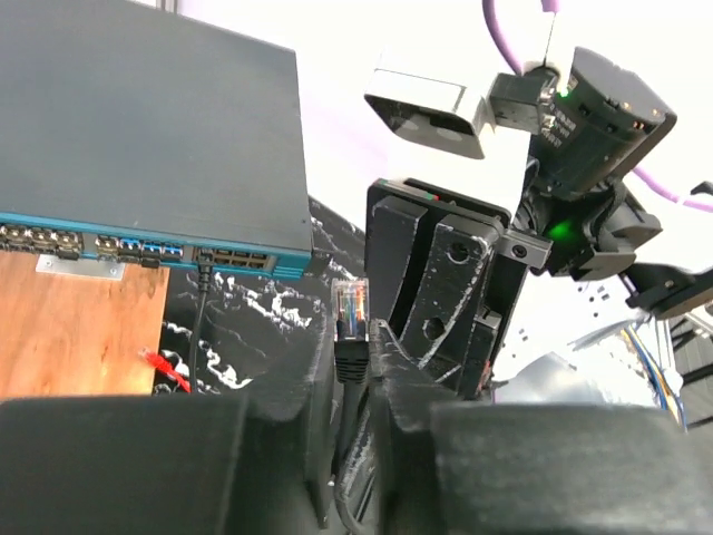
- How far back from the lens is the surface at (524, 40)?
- Approximately 14 cm.
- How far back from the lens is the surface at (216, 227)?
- Approximately 34 cm.
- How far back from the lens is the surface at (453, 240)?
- Approximately 16 cm.
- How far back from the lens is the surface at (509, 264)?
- Approximately 18 cm.
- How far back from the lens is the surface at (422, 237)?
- Approximately 18 cm.
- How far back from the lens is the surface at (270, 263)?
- Approximately 37 cm.
